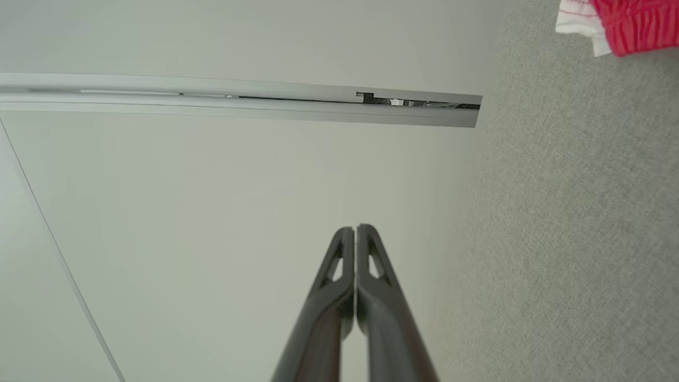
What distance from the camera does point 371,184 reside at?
0.71 meters

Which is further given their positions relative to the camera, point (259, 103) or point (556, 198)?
point (259, 103)

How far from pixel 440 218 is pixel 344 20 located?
446 mm

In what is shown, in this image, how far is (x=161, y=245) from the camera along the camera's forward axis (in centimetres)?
80.7

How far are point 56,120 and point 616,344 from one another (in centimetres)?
87.1

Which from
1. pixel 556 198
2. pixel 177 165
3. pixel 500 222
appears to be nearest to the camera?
pixel 556 198

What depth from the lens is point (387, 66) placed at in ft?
1.95

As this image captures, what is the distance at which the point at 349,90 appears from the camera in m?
0.62

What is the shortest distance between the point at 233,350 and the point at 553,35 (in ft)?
3.45

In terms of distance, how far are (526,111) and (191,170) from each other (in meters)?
0.63

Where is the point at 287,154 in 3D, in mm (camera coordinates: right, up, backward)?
(-105, 73, -681)

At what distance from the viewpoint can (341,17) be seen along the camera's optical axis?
1.821 ft

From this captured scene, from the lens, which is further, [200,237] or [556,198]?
[200,237]

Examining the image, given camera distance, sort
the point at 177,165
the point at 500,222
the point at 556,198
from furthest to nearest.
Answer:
the point at 177,165 > the point at 500,222 > the point at 556,198

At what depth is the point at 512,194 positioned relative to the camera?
274mm

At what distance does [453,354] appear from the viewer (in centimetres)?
40.2

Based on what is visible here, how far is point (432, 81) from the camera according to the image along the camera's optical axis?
608mm

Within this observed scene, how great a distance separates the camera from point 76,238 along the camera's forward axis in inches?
31.91

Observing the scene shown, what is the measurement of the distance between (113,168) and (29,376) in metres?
0.94

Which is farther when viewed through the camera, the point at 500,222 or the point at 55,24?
the point at 55,24

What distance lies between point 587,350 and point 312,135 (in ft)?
1.81

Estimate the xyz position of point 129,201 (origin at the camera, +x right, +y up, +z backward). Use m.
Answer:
(-0.457, -0.023, -0.748)

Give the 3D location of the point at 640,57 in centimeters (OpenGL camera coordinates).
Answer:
(14.6, 6.4, -15.2)
